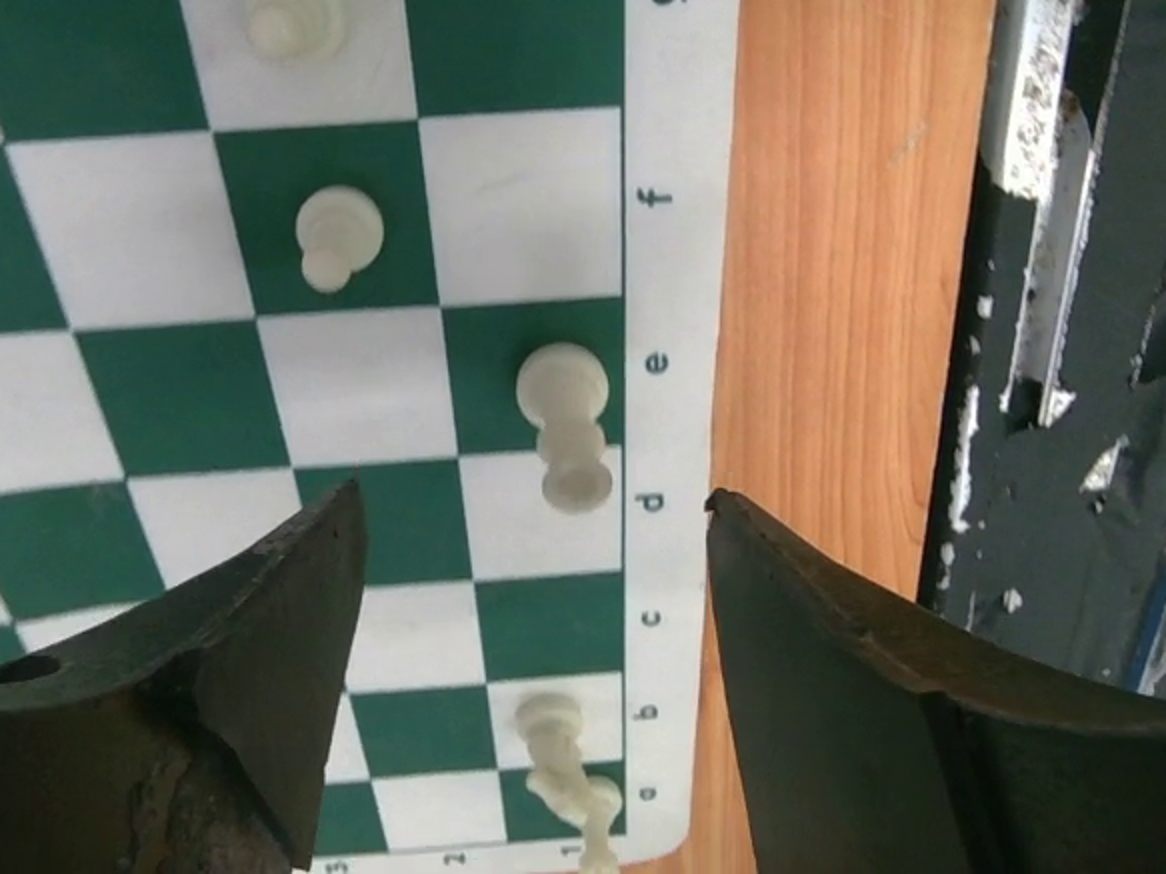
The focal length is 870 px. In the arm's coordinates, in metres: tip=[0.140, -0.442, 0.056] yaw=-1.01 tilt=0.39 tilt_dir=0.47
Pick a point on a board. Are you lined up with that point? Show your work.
Board: at (33, 385)
Going straight down, the gripper lands at: (532, 413)
Gap right in the picture ≈ -0.103 m
Gap up in the picture ≈ 0.003 m
Picture right, in the arm's axes = (cos(yaw), sin(yaw)) = (cos(-1.01), sin(-1.01)) = (0.532, -0.847)
Picture up, in the arm's axes = (-sin(yaw), cos(yaw)) = (0.847, 0.532)
Move = gap right * picture right + gap up * picture up = -0.103 * (0.532, -0.847) + 0.003 * (0.847, 0.532) = (-0.052, 0.089) m
Goal = tip + move = (0.140, -0.442) + (-0.052, 0.089) = (0.088, -0.353) m
Length of the move = sqrt((-0.052)^2 + 0.089^2) = 0.103 m
Lined up (within 0.02 m)? 0.103 >= 0.02, so no
